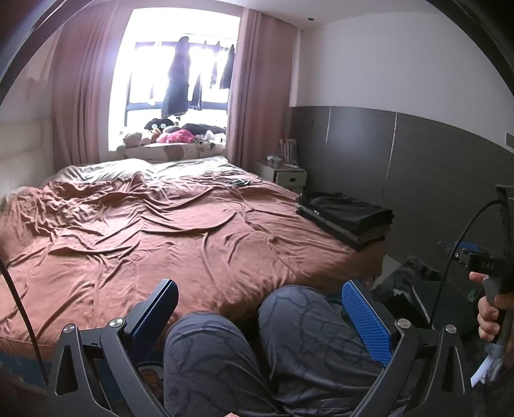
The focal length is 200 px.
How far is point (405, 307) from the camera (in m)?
0.73
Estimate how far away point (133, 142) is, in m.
1.43
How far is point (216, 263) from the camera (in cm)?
47.9
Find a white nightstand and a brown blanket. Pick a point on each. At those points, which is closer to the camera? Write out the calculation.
White nightstand: at (291, 178), depth ≈ 190.6 cm
Brown blanket: at (247, 252), depth ≈ 53.6 cm
Comparison: 53.6 < 190.6
Closer to the camera: brown blanket
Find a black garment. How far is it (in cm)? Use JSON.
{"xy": [175, 97], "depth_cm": 173.2}
